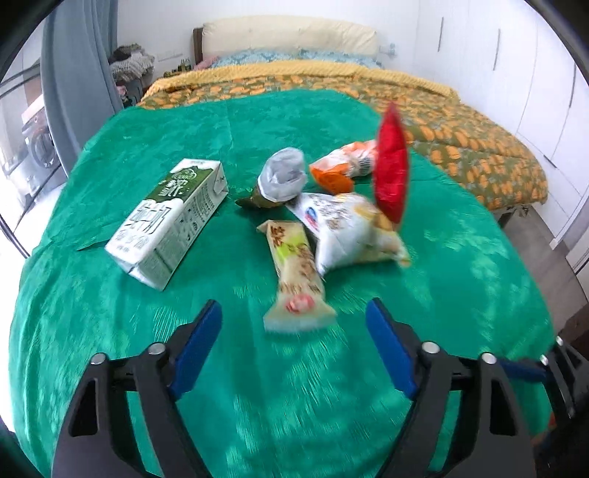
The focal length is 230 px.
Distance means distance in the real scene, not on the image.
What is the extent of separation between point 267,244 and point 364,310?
92 millimetres

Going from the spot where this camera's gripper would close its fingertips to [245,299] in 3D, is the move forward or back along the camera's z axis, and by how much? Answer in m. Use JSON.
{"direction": "forward", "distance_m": 0.022}

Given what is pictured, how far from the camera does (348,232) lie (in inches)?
5.45

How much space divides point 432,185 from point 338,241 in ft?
0.708

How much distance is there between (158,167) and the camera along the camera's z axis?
267 millimetres

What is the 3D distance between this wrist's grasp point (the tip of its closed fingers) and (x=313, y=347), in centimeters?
3.2

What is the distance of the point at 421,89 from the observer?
89.8 centimetres

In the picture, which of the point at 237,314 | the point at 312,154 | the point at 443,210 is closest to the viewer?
the point at 237,314

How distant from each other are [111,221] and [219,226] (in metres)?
0.145

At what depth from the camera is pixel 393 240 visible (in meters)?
0.156

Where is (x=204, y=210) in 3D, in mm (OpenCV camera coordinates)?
(-78, -31, 187)

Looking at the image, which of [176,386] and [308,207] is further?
[308,207]

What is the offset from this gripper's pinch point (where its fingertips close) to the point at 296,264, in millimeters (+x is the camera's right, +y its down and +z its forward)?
(2, -24, 8)

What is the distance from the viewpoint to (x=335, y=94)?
491mm

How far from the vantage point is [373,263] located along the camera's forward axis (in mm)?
175

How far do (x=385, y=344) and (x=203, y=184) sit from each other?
174mm

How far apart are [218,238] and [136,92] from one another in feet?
7.129

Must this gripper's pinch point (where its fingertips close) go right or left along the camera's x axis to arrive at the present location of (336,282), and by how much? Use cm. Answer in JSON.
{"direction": "right", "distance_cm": 3.2}

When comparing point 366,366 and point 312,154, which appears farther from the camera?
point 312,154

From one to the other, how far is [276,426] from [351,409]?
0.147 feet

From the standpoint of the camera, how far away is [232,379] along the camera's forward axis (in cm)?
11.5

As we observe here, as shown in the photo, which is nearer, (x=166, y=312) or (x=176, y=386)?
(x=176, y=386)

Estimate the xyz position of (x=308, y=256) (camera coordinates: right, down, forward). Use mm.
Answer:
(9, 6, 143)

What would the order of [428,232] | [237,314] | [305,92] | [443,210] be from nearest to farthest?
[237,314] → [428,232] → [443,210] → [305,92]

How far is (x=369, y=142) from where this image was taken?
24.4 cm

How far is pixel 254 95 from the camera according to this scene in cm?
50.8

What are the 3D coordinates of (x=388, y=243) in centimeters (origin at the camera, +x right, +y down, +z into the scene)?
(7.0, -0.2, 15.6)
